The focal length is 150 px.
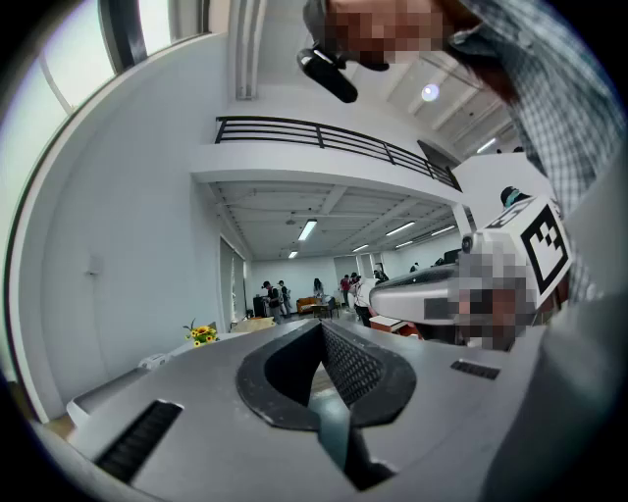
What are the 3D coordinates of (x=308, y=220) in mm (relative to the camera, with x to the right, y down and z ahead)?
(-166, -596, 2961)

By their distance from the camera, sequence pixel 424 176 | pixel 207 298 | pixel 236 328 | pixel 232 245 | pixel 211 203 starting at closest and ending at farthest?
pixel 207 298 → pixel 211 203 → pixel 236 328 → pixel 424 176 → pixel 232 245

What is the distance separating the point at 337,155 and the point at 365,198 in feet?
4.688

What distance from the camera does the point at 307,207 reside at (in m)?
3.104

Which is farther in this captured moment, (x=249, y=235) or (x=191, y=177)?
(x=249, y=235)

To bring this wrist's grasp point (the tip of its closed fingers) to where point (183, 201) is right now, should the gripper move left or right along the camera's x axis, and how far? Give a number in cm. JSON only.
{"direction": "left", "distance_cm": 136.6}

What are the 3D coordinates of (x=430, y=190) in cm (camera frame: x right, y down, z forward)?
(242.5, -125.5, 257.6)

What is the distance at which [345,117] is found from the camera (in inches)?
100.16

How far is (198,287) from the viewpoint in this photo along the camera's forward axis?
1.461 metres

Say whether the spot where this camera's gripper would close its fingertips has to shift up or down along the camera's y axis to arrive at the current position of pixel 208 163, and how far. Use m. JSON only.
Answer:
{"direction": "up", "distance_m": 1.050}

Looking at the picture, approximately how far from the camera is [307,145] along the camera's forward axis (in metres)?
2.050

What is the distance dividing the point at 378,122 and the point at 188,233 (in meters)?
4.541

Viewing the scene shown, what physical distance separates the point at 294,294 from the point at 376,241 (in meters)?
3.673

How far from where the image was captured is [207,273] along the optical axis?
1.803 m

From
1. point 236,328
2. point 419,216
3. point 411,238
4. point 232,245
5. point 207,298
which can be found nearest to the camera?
point 207,298

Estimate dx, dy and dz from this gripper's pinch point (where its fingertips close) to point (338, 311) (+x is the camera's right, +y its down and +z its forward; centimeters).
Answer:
(75.7, 218.5, 493.0)

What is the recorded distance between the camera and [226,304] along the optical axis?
3.050 metres

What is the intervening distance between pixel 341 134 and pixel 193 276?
3274mm

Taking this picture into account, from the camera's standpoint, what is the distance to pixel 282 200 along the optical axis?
269.4 cm

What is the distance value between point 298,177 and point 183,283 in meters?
1.778

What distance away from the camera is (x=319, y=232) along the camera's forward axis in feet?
15.473

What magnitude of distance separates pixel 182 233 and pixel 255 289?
4421mm

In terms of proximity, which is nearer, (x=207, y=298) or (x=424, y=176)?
(x=207, y=298)

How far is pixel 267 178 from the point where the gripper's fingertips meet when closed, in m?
1.947

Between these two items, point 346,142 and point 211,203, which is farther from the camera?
point 346,142

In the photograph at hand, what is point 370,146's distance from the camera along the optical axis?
2.552 m

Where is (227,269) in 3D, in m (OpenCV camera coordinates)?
(-2.299, 0.512, 3.433)
